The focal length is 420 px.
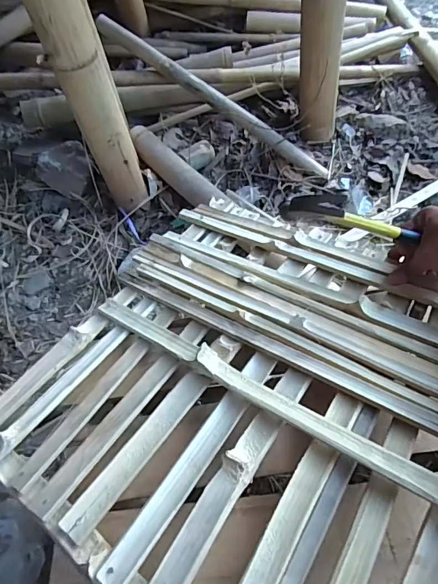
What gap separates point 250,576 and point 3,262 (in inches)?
37.42

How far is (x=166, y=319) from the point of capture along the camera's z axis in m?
0.573

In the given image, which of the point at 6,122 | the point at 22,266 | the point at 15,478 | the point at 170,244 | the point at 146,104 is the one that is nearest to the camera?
the point at 15,478

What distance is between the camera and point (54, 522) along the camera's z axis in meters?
0.425

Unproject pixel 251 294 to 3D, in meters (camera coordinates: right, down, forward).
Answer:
(0.043, 0.003, 0.557)

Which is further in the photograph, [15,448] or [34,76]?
[34,76]

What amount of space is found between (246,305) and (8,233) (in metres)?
0.824

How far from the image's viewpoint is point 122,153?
96.4 cm

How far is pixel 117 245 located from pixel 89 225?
3.95 inches

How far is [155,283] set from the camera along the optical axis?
2.028 ft

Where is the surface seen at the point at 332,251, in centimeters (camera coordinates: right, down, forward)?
(15.7, -5.5, 58.0)

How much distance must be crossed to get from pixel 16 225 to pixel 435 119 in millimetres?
1196

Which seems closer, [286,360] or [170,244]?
[286,360]

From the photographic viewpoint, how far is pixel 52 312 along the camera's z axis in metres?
1.006

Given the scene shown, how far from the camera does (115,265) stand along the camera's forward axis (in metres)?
1.039

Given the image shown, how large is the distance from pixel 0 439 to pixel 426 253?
1.743 feet

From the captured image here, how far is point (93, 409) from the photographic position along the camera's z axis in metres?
0.495

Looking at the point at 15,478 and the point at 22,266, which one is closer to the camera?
the point at 15,478

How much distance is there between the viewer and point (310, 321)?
1.660ft

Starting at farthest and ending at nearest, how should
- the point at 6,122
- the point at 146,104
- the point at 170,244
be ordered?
the point at 6,122 > the point at 146,104 > the point at 170,244

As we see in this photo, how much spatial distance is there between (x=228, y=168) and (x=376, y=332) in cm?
78.3

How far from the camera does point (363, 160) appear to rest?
3.740 ft

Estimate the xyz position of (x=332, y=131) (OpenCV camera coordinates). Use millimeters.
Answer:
(325, -460, 1205)
